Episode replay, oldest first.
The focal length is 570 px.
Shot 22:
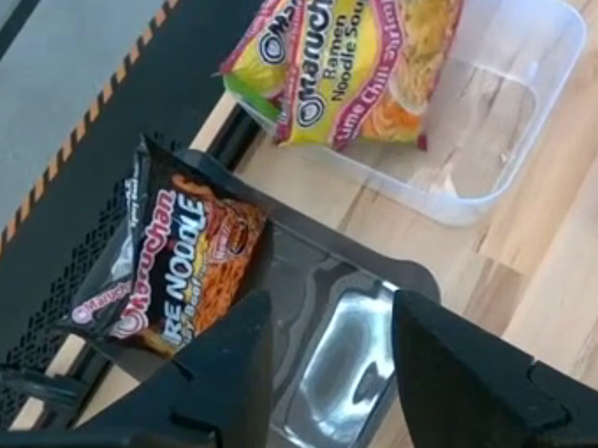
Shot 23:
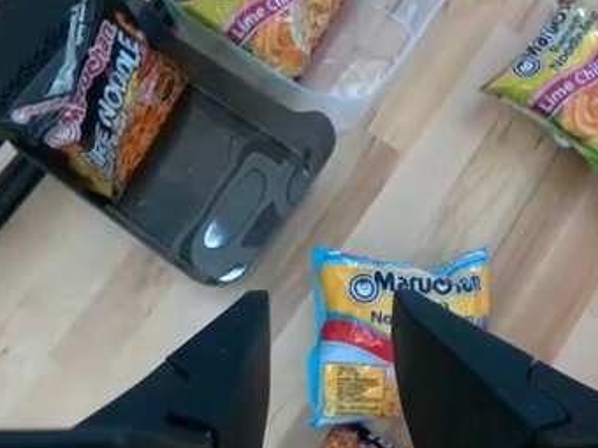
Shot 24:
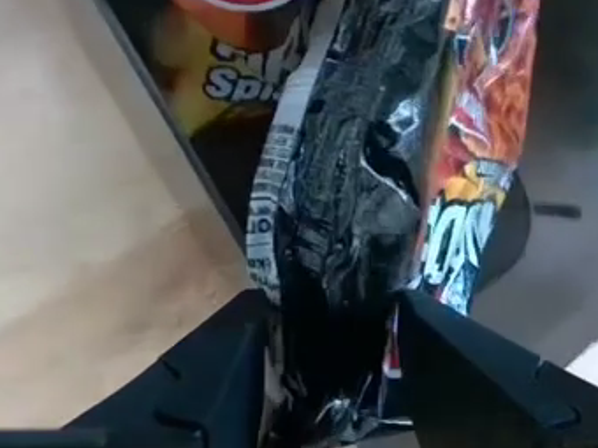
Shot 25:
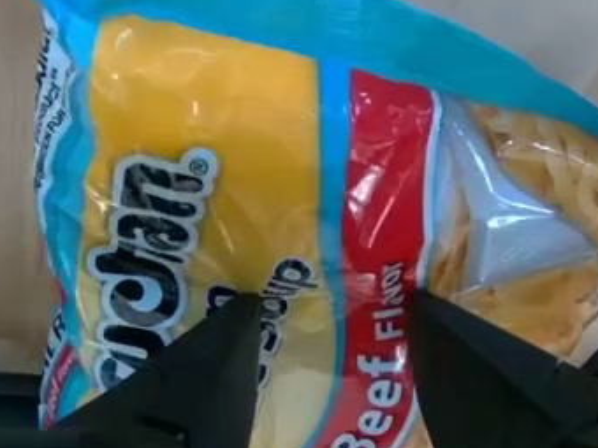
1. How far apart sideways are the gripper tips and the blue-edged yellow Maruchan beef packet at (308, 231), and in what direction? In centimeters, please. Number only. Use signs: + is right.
-0.5
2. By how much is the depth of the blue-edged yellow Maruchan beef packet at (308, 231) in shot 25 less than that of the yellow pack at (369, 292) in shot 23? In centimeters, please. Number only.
29.6
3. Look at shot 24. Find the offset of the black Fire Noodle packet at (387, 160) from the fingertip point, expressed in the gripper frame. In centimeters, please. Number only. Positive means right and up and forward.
+1.0, +2.9, +0.6
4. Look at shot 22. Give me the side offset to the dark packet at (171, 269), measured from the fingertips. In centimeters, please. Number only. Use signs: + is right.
-7.6
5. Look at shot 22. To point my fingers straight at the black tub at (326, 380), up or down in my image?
down
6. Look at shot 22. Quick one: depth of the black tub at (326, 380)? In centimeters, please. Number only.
38.4
